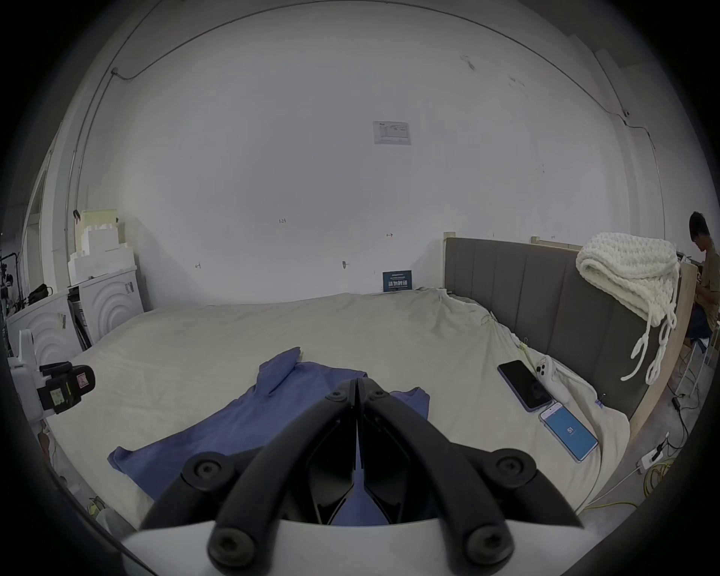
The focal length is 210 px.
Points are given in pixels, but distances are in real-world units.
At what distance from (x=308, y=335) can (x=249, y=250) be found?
748 mm

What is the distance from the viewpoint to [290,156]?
1.034 m

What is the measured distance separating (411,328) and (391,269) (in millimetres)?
575

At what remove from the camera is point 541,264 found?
45.0 cm

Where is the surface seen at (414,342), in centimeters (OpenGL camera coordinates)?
(16.6, -16.5, -62.3)

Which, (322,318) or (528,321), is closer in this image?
(528,321)

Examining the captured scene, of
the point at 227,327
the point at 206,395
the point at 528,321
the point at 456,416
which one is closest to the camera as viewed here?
the point at 456,416

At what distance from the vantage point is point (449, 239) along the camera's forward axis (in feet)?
3.573

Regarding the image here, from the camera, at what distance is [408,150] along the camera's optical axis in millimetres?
1073

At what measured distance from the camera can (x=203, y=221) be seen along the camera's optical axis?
1075 millimetres

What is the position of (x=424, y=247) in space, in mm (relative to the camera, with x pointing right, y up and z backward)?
(382, 246, -1220)

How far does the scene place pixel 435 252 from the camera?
1.232 metres

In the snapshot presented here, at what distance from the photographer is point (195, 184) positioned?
1.006 meters

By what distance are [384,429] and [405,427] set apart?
0.033ft

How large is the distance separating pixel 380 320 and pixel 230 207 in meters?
1.086

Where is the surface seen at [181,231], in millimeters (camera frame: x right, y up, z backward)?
(-1205, 387, -1070)

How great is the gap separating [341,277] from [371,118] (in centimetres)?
98.7

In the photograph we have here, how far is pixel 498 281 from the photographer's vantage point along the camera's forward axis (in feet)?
2.167

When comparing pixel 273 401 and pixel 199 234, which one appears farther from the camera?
pixel 199 234

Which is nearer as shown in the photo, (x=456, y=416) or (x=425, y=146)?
(x=456, y=416)

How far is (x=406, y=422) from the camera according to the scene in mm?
66

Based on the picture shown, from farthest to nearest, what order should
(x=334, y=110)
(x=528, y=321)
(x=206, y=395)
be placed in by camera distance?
(x=334, y=110)
(x=528, y=321)
(x=206, y=395)

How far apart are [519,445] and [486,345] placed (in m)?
0.333
